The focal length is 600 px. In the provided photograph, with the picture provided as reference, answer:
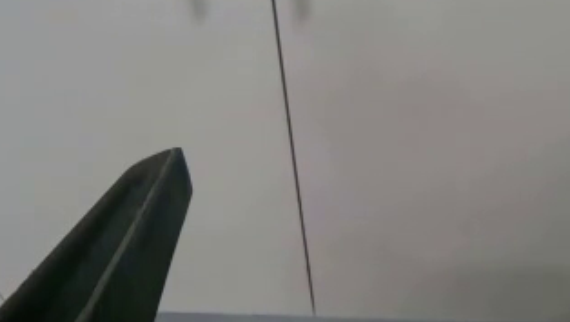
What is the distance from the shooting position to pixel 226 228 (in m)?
0.560

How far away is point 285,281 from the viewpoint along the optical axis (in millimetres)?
597

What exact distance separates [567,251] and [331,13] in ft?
1.041

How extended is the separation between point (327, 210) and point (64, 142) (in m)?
0.229

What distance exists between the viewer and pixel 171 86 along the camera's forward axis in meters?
0.470

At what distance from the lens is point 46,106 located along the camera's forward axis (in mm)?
505

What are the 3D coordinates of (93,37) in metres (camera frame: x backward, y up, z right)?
(-0.454, 0.089, -0.136)

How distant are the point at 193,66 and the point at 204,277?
0.805 ft

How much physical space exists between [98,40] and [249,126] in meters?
0.125

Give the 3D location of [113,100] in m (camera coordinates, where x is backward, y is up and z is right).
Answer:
(-0.488, 0.046, -0.131)

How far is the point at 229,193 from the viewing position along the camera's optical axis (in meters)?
0.532

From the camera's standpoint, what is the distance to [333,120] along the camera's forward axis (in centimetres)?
46.5

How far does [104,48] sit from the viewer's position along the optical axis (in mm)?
459

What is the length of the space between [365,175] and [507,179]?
119 millimetres

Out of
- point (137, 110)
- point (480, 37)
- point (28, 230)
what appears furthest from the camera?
point (28, 230)

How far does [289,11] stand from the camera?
414 millimetres

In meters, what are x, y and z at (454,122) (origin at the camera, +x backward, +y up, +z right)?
(-0.448, 0.030, 0.133)

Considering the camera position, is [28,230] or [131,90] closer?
[131,90]

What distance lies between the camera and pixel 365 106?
451 millimetres

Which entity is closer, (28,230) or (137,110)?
(137,110)

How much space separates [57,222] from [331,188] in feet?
0.892

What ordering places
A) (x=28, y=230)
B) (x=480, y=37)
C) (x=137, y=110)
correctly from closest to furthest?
1. (x=480, y=37)
2. (x=137, y=110)
3. (x=28, y=230)
